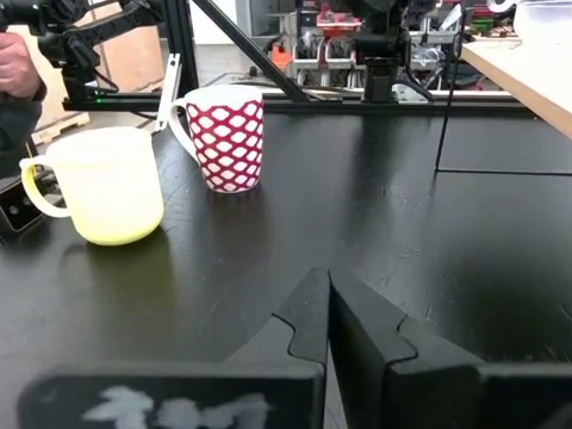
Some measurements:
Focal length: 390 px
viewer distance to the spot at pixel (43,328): 28 cm
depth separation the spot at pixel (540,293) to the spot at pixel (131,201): 5 cm
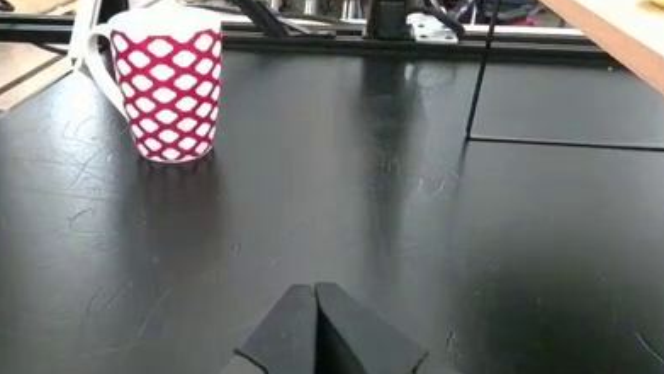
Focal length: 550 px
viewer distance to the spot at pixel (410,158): 48 cm
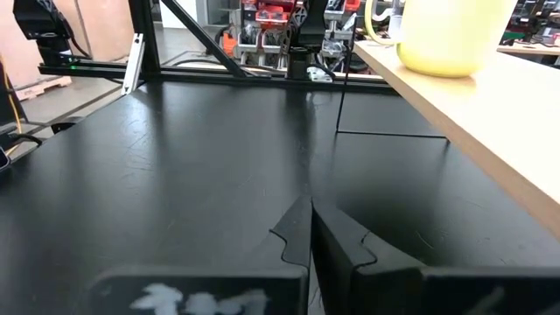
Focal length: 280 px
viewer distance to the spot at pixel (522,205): 12 cm
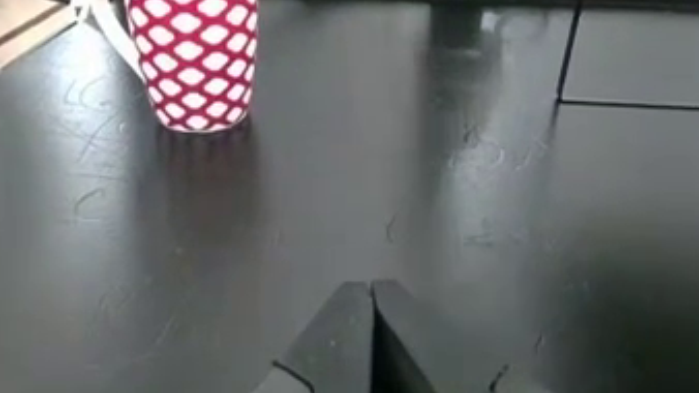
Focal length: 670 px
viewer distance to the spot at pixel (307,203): 38 cm
